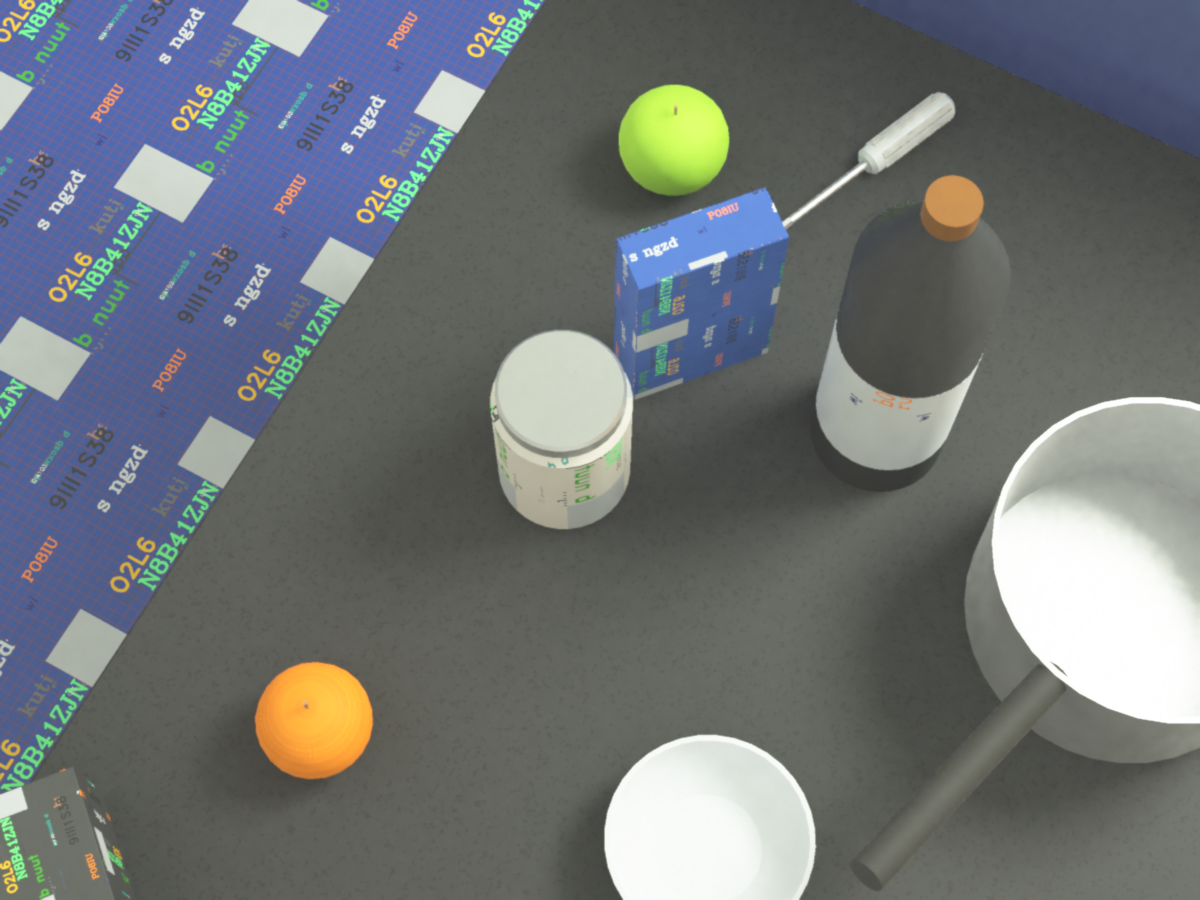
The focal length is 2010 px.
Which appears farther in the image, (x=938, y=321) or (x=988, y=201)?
(x=988, y=201)

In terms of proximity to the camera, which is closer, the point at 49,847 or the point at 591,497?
the point at 49,847

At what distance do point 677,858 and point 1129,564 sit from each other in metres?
0.347

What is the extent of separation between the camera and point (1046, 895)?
1214 millimetres

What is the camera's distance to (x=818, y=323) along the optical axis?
1.355m

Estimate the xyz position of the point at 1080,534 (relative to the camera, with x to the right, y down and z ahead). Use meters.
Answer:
(0.309, 0.054, 1.295)

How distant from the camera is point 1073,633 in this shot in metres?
1.271

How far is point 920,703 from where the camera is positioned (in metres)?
1.258

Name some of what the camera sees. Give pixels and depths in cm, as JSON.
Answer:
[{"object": "bowl", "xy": [709, 825], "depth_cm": 122.6}, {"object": "jar", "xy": [562, 428], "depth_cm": 118.1}]

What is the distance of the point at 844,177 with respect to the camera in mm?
1381

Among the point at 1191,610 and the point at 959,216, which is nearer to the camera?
the point at 959,216

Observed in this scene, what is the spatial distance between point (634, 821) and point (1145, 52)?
0.647 m

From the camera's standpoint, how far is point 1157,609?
1277 mm

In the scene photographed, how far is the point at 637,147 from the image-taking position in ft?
4.401

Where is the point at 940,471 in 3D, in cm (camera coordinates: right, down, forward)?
(22.3, 1.4, 131.5)

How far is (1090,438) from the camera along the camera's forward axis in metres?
1.251

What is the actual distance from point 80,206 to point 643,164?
1.068 metres

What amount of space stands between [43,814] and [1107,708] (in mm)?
611
